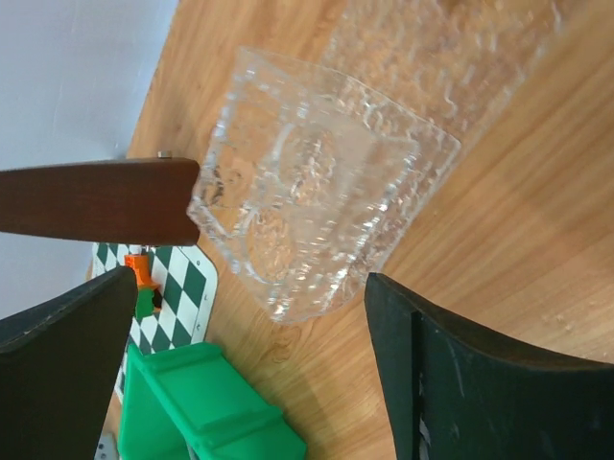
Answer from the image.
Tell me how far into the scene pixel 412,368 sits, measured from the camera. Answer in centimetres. 10.3
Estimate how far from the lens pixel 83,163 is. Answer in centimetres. 34.1
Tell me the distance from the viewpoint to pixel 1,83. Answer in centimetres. 40.4
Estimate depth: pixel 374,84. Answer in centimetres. 24.7
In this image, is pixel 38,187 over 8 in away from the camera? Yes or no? Yes.
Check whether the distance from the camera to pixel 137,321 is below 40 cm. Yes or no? No.
